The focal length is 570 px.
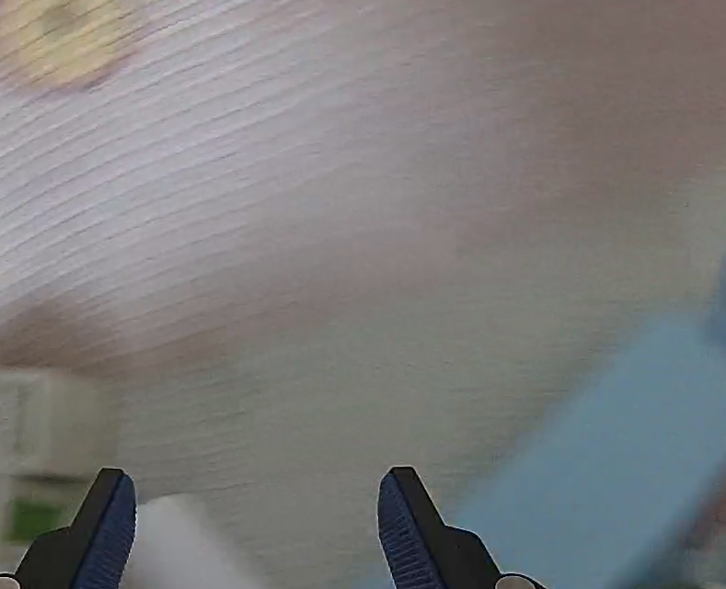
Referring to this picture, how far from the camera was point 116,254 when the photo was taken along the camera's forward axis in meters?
0.250

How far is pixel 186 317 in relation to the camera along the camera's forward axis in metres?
0.269

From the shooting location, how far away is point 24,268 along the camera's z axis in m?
0.246

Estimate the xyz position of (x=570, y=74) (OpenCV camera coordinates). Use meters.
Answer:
(0.088, -0.090, 0.211)

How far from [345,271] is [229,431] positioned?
0.096m

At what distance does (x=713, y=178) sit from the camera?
227 millimetres

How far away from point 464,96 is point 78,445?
23.7cm

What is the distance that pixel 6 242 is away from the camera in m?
0.237

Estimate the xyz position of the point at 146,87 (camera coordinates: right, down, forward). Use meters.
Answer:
(-0.086, -0.087, 0.211)

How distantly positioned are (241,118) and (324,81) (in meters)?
0.038

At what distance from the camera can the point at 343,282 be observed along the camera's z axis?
26.9 centimetres

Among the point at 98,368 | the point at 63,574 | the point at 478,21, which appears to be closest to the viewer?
the point at 63,574

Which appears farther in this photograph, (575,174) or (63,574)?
(575,174)

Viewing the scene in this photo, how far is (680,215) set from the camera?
0.239m

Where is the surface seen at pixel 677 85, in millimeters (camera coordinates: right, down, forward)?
(140, -90, 206)

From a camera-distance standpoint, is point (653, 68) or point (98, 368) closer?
point (653, 68)

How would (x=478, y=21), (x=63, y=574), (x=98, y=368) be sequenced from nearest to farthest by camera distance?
(x=63, y=574) → (x=478, y=21) → (x=98, y=368)

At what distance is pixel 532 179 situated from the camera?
239mm

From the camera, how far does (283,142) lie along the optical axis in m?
0.232

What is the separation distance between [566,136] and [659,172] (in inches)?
1.96

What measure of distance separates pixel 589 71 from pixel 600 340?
12.2 centimetres

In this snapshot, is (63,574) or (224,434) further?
(224,434)

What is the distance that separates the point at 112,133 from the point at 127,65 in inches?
1.26
